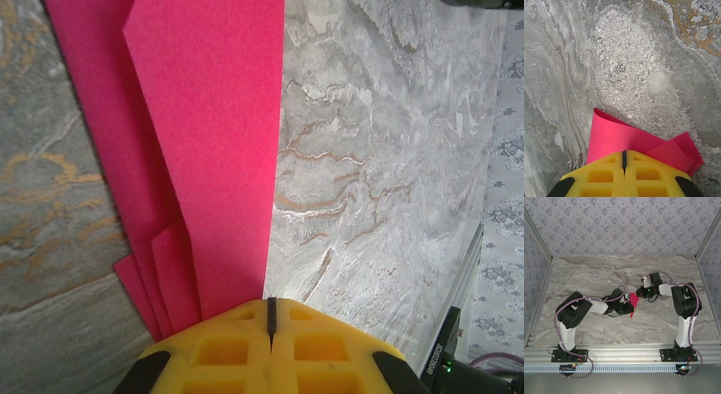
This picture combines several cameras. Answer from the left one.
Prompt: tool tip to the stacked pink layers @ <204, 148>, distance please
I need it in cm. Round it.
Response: 5 centimetres.

